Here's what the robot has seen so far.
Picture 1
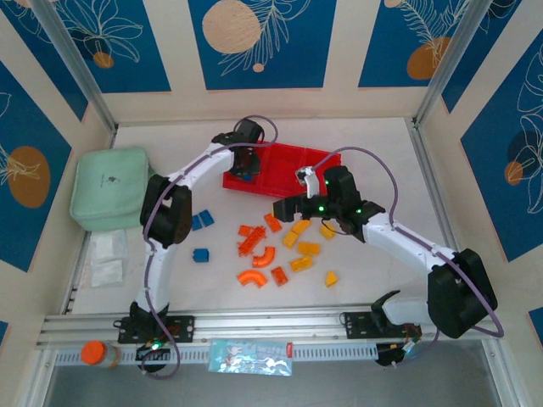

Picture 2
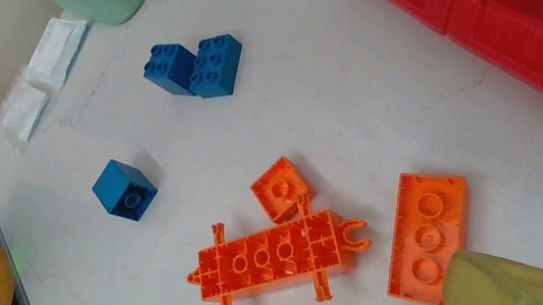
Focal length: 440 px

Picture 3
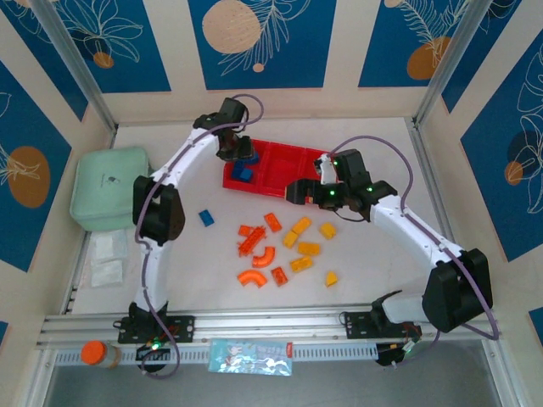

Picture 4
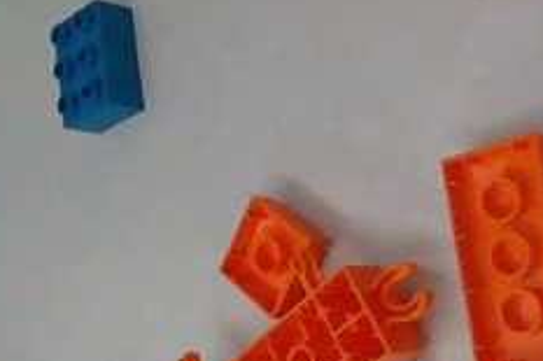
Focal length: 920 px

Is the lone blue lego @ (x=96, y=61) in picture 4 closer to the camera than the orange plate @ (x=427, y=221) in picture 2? No.
